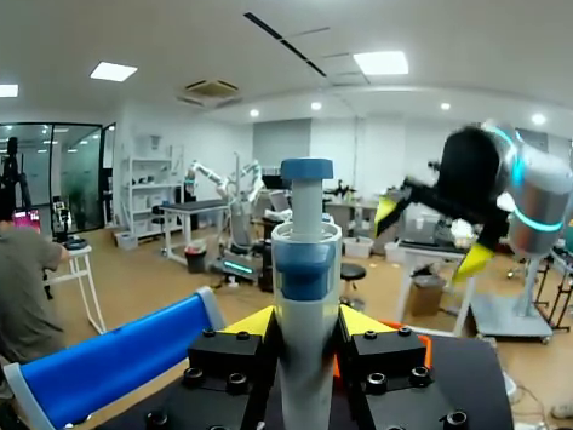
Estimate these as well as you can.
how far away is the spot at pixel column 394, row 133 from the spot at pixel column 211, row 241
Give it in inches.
154.7in
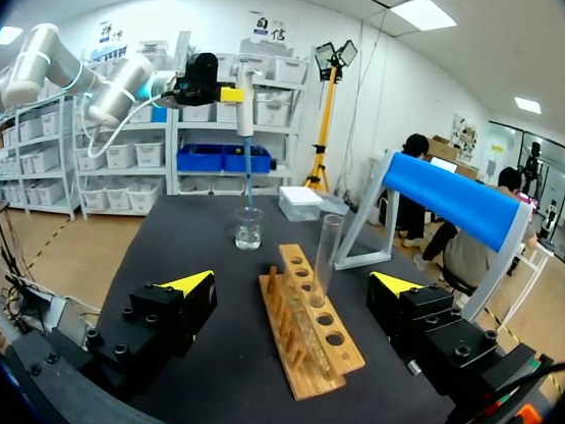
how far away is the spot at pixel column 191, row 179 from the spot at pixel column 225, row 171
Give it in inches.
19.1in
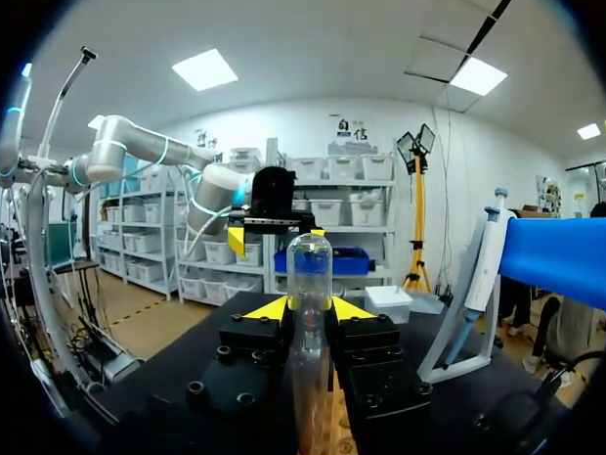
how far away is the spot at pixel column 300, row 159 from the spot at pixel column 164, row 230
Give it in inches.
76.0in
